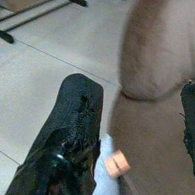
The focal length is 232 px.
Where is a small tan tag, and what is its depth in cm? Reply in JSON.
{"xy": [117, 163], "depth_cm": 52.2}
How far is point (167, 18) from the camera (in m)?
0.551
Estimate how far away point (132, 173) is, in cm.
50.4
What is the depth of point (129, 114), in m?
0.614
